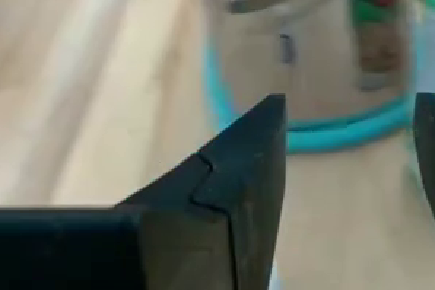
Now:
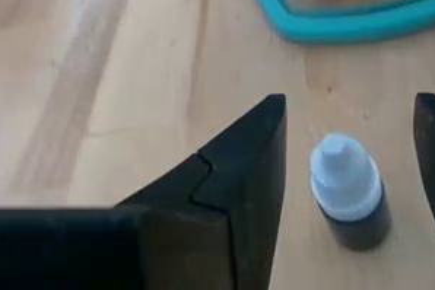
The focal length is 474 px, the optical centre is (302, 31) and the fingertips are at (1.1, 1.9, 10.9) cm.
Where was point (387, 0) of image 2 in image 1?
[313, 117]
